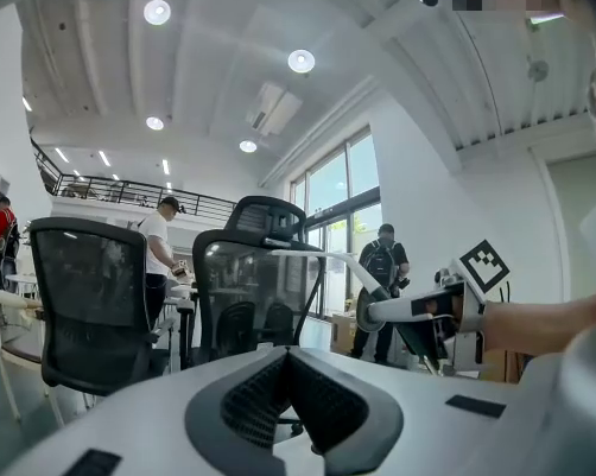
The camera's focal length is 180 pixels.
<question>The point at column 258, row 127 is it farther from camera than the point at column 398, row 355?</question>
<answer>yes</answer>
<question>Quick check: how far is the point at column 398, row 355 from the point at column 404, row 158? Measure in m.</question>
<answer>roughly 2.81 m</answer>
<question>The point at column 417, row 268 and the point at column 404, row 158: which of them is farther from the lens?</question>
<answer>the point at column 404, row 158</answer>
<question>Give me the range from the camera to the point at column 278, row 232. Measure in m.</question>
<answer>roughly 0.59 m</answer>
